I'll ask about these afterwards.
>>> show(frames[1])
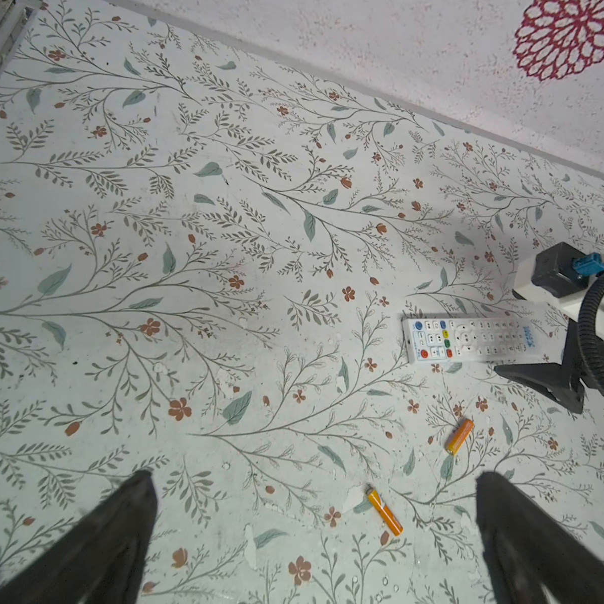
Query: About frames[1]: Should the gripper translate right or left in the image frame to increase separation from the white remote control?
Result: left
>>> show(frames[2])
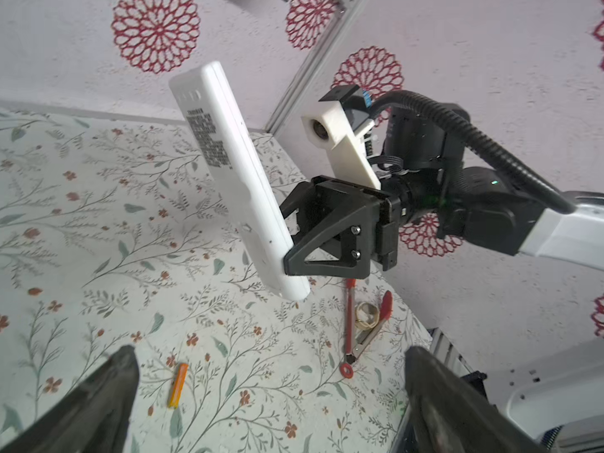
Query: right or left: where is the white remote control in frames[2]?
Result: left
